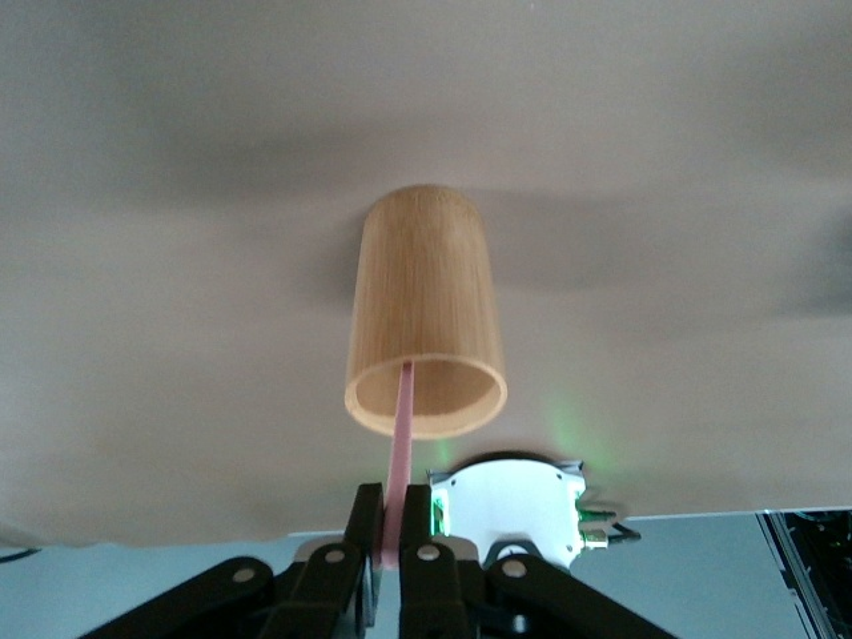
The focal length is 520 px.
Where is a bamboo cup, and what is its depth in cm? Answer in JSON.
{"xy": [424, 289], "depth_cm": 25.7}
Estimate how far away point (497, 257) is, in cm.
35.7
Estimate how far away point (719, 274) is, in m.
0.370
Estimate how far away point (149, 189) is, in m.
0.312
